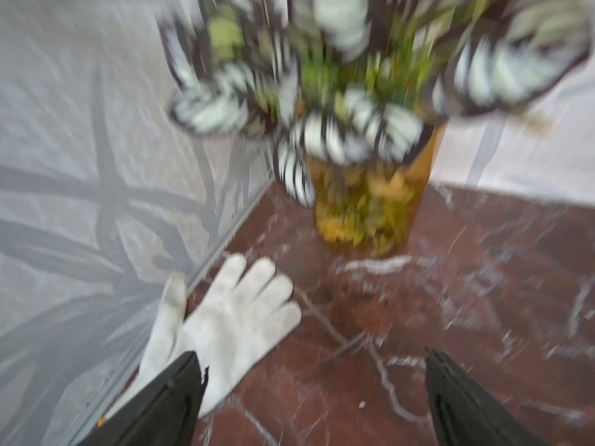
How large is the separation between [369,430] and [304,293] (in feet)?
0.460

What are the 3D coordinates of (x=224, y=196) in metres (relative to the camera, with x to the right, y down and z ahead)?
(-0.131, -0.045, 0.464)

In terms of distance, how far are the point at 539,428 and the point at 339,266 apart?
223mm

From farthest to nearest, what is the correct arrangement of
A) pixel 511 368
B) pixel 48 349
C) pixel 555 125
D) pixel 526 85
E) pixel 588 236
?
pixel 555 125
pixel 588 236
pixel 48 349
pixel 511 368
pixel 526 85

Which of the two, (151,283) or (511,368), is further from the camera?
(151,283)

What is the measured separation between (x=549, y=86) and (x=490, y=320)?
225 millimetres

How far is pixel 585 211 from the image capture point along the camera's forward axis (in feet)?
1.104

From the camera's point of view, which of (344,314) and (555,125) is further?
(555,125)

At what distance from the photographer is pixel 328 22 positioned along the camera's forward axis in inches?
4.41

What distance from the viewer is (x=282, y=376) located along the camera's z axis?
0.252 metres

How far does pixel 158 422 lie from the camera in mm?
73

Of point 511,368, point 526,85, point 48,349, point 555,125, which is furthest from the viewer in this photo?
point 555,125

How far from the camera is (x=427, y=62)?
14.4 cm

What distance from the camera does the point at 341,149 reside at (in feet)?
0.394

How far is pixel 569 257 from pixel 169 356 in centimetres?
48.4

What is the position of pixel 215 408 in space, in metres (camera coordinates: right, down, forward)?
(-0.077, 0.164, 0.242)

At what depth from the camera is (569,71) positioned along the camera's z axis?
0.414 feet

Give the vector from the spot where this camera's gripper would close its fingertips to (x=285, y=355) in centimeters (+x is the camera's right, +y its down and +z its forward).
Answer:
(-1.7, 8.0, 16.9)

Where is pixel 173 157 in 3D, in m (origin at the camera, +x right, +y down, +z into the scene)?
(-0.169, -0.085, 0.356)

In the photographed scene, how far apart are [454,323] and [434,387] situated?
22.2cm

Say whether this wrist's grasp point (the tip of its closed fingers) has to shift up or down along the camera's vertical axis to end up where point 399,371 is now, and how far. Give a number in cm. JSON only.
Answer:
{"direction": "down", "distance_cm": 8.6}

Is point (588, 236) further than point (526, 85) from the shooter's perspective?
Yes

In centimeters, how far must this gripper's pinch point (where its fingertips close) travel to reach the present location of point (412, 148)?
12.6

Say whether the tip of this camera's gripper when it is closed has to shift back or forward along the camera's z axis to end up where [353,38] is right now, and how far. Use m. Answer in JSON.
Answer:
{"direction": "forward", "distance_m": 0.024}

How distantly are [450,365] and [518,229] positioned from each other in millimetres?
363

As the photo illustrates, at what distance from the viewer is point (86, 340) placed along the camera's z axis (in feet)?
0.971

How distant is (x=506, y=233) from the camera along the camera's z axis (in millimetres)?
329
